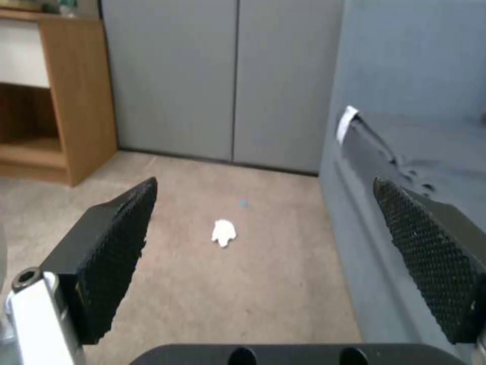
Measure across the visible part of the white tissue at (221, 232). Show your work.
Physical size ≈ 7.4 cm
Endpoints: (212, 230), (236, 236)
Size in pixels = √((236 - 212)² + (236 - 230)²) = 25 px
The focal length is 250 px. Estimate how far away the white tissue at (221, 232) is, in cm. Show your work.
Distance = focal length · physical size / size in pixels = 250 · 7.4 / 25 = 74.0 cm
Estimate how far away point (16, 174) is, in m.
0.96
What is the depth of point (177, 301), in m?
0.57
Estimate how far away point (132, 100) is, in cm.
113.0
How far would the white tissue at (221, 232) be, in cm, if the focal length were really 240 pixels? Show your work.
Distance = focal length · physical size / size in pixels = 240 · 7.4 / 25 = 71.0 cm
